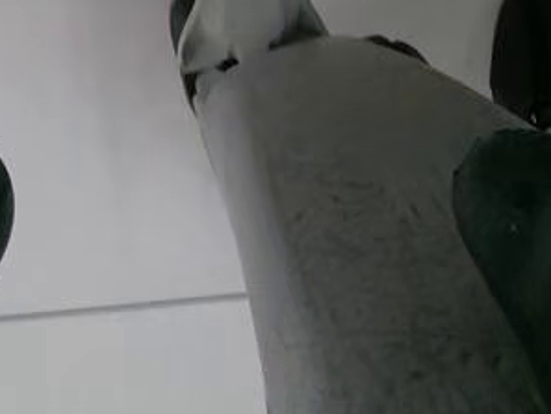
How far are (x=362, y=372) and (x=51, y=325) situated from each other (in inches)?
22.66

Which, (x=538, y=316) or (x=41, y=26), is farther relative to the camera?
(x=41, y=26)

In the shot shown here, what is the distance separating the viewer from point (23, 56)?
0.56m

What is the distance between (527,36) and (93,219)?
363 millimetres

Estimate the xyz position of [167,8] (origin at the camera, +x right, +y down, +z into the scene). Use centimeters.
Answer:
(-8.1, -15.3, 56.5)

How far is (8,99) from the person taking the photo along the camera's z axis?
1.863 ft

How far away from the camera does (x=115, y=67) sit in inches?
22.59

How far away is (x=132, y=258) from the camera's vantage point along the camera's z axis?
2.054ft

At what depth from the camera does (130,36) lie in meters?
0.57

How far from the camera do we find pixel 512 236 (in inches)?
3.53

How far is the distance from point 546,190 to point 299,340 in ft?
0.15

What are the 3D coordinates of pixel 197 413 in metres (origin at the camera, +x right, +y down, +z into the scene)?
(-0.069, 0.178, 0.681)

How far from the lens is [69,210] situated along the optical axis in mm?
601

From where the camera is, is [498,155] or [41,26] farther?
[41,26]

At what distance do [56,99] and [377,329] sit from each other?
0.51m

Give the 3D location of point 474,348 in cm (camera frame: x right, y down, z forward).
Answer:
(2.6, 1.8, 10.7)

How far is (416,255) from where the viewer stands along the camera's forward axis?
0.396ft

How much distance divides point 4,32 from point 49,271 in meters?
0.20

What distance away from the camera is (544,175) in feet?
0.29

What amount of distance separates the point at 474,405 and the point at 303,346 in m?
0.03
